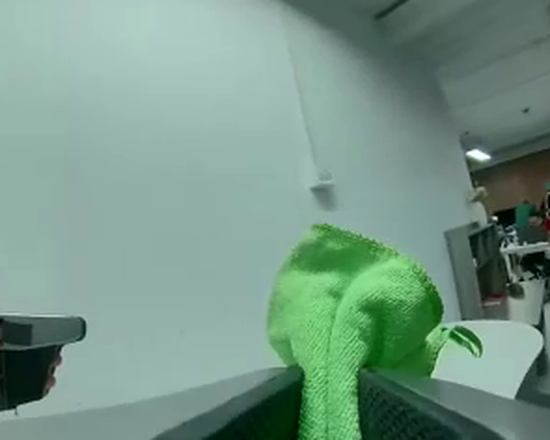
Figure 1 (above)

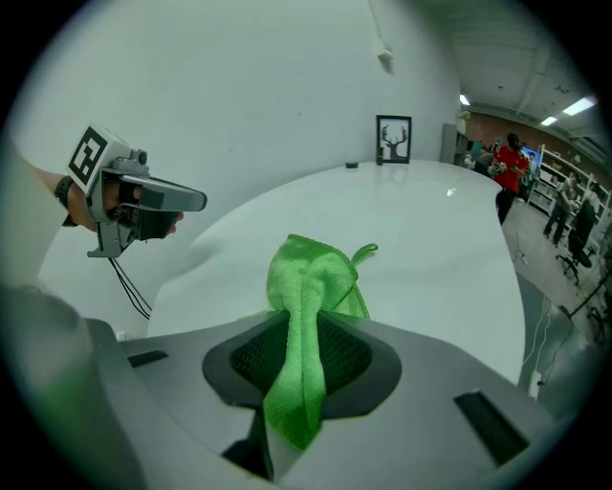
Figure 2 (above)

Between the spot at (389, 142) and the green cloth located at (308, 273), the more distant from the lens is the spot at (389, 142).
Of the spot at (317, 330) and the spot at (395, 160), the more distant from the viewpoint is the spot at (395, 160).
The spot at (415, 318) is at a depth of 100 millimeters.
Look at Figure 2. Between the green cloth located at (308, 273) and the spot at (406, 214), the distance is 215 millimeters.
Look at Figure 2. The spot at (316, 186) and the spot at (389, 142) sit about 426 millimeters from each other.
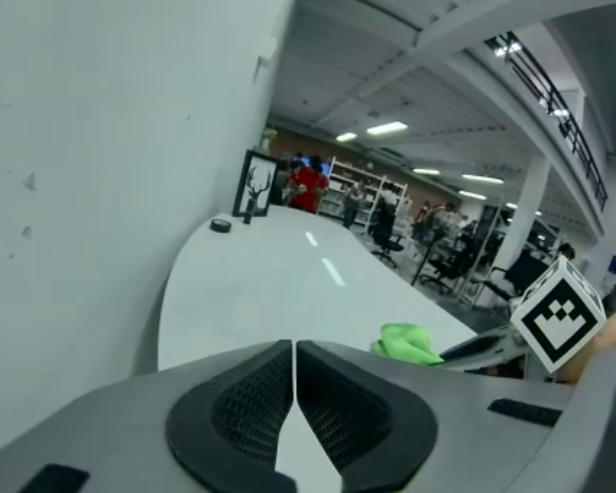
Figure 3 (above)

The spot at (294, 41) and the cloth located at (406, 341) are 3270 millimeters apart.
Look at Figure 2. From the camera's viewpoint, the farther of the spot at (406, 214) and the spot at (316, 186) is the spot at (316, 186).
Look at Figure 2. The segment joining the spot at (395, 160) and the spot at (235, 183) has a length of 650 millimeters.
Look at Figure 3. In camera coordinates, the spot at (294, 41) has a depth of 2102 millimeters.
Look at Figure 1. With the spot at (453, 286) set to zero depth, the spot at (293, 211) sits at -566 millimeters.
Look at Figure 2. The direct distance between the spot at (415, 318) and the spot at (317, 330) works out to 86 millimeters.
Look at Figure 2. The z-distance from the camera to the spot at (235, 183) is 414 millimeters.
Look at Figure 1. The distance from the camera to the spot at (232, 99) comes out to 832 millimeters.
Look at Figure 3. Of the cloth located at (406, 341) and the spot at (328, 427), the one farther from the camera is the cloth located at (406, 341).
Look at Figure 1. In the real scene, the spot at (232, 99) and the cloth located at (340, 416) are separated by 873 millimeters, point to point.
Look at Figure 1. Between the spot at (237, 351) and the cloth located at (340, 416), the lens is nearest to the cloth located at (340, 416).
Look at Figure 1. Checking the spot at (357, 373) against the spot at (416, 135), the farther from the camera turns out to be the spot at (416, 135).
